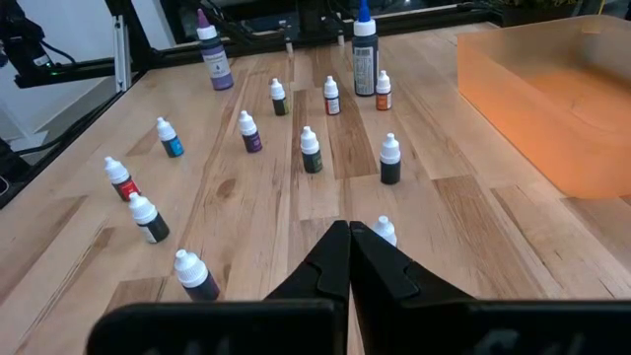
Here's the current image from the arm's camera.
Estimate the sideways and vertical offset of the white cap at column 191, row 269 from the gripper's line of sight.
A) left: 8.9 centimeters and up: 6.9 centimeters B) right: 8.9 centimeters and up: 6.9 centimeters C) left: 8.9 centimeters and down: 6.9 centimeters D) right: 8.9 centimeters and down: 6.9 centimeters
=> C)
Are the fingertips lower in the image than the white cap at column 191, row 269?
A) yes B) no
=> B)
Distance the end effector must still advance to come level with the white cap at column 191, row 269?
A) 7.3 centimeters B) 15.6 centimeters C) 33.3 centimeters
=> A)
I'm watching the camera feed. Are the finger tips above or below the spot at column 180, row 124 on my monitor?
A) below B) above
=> A)
